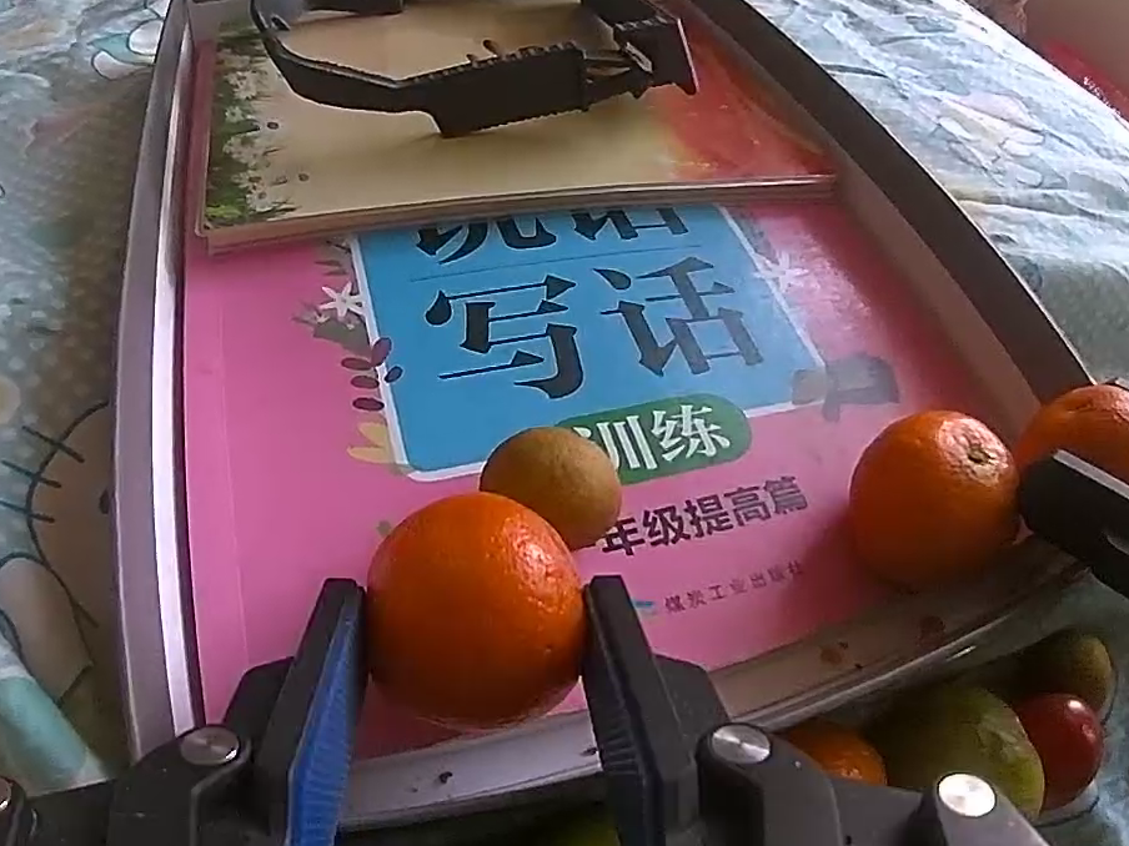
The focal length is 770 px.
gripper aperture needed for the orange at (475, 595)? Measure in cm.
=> The orange at (475, 595): about 3.3 cm.
